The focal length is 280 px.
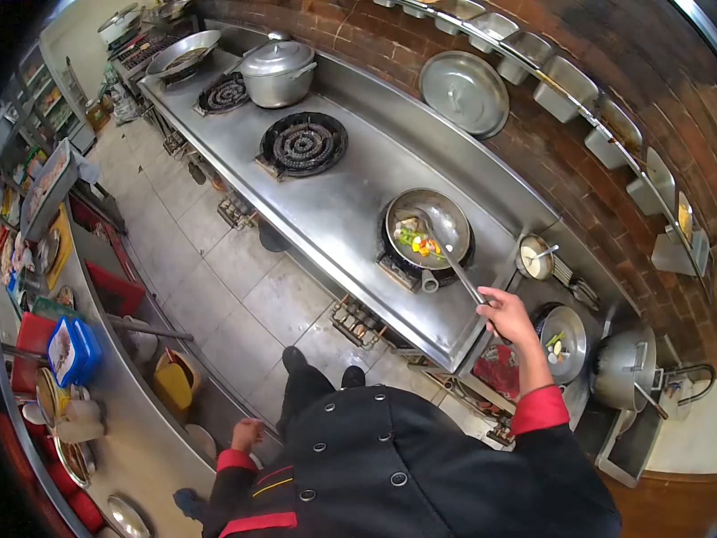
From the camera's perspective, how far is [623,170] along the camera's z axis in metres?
0.474

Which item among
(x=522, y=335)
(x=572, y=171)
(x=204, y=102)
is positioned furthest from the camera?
(x=204, y=102)

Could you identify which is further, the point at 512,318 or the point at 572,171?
the point at 572,171

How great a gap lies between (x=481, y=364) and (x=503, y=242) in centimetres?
47.1

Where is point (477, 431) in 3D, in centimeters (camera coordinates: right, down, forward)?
(69.7, 99.5, 135.3)

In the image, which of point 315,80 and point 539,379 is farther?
point 315,80

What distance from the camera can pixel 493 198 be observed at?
0.965 metres

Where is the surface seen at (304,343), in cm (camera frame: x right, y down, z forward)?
(-30.7, 40.8, 147.8)

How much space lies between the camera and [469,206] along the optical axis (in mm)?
999

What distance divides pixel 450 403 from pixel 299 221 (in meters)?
1.294

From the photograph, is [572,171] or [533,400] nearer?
[533,400]

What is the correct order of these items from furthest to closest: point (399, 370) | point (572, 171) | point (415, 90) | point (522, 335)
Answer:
point (399, 370) > point (415, 90) > point (572, 171) > point (522, 335)

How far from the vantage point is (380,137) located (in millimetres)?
1072

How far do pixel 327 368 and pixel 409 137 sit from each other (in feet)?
4.006

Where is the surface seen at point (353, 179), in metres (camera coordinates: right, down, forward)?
(-0.020, -0.311, 0.928)

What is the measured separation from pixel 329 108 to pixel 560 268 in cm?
119.0

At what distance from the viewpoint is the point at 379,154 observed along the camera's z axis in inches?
42.64

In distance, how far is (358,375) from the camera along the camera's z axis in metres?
1.455

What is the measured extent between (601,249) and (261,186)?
4.256ft

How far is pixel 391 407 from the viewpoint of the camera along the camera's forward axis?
37.7cm

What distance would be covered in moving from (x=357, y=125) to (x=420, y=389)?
1439 mm

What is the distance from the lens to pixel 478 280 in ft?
2.912

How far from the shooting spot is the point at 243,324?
1.454m
